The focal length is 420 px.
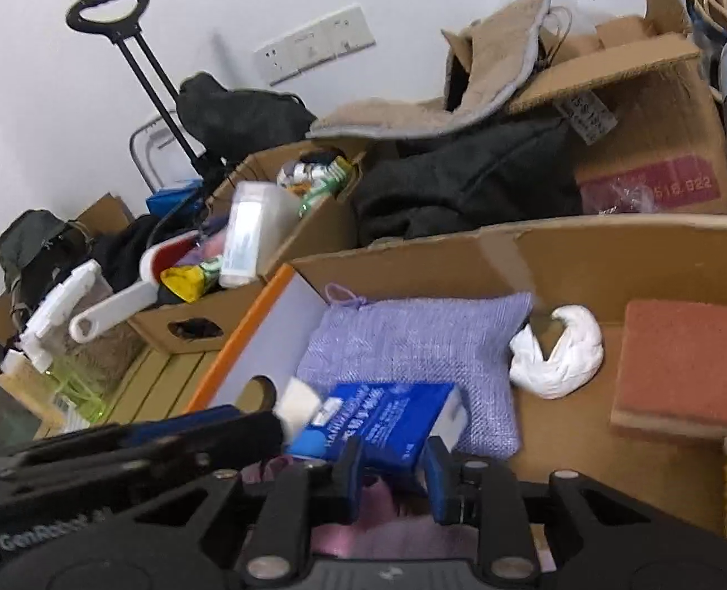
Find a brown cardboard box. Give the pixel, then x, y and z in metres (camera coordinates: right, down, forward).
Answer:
[310, 241], at (-0.043, -0.043, 0.334)

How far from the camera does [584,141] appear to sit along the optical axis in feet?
1.110

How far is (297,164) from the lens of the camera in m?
0.511

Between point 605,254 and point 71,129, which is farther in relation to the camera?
point 71,129

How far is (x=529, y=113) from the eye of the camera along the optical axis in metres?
0.287

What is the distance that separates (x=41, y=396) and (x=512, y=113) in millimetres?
583

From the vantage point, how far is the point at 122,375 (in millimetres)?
437

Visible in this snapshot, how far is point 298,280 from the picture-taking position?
28.5 cm

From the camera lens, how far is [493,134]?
272mm

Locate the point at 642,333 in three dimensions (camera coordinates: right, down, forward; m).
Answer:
(0.136, 0.015, 0.169)

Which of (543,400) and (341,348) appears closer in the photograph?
(543,400)

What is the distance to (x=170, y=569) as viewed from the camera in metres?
0.048

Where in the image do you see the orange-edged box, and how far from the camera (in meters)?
(246,330), 0.245 meters

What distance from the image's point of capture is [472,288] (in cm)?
24.3

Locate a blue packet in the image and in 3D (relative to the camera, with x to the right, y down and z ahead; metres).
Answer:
(385, 420), at (0.010, 0.057, 0.183)

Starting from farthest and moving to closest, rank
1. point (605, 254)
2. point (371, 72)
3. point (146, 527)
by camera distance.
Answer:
point (371, 72) > point (605, 254) > point (146, 527)

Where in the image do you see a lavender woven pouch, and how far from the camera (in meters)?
(420,336), 0.223 meters

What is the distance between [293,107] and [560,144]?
0.533 metres

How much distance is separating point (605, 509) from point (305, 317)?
0.232m

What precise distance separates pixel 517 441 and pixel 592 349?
65mm

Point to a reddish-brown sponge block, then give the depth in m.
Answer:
[704,369], 0.140 m

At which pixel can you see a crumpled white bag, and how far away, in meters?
(559, 358), 0.194 meters

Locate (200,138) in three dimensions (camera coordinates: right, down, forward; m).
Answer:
(-0.288, -0.283, 0.661)
